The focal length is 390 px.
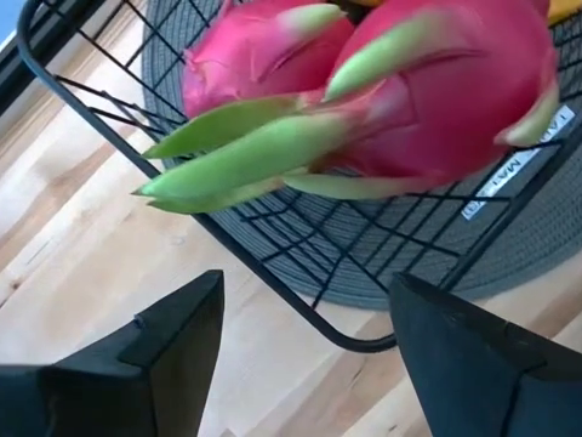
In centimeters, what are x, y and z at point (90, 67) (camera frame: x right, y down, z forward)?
(-15.9, -12.0, 30.5)

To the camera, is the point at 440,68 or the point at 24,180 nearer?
the point at 440,68

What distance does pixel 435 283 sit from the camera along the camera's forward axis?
0.265 meters

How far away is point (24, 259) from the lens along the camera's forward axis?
30.3 cm

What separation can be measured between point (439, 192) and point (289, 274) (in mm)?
117

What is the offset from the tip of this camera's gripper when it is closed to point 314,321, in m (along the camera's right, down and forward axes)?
(0.002, 0.020, 0.044)

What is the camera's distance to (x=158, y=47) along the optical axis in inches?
11.71

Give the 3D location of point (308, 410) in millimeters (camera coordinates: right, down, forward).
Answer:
(12, 134, 271)

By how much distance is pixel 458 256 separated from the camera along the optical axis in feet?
0.863

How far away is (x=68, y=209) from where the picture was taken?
301 mm

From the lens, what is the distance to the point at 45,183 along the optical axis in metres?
0.304

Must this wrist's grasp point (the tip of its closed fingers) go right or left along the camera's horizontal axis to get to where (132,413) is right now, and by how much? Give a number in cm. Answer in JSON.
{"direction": "left", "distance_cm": 2.8}

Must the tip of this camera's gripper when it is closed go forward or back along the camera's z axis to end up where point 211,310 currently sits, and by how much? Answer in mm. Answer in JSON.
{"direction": "back", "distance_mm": 21}

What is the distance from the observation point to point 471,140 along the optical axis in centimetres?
14.8

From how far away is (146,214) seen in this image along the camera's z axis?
0.961 feet

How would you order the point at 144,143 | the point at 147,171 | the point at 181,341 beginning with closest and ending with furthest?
the point at 181,341 → the point at 147,171 → the point at 144,143

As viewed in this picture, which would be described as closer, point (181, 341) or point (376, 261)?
point (181, 341)

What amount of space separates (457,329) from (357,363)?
20.9 cm

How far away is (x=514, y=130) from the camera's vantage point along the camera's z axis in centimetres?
13.5

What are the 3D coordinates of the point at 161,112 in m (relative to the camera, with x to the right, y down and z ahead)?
(-0.098, -0.080, 0.294)

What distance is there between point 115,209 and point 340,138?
0.706 feet

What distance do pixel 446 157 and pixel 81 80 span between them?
0.286 meters

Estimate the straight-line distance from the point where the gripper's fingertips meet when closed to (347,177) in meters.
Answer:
0.064

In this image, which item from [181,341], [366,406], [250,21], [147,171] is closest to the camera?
[181,341]

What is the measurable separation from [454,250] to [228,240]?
0.559ft

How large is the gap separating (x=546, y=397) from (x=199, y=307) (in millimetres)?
60
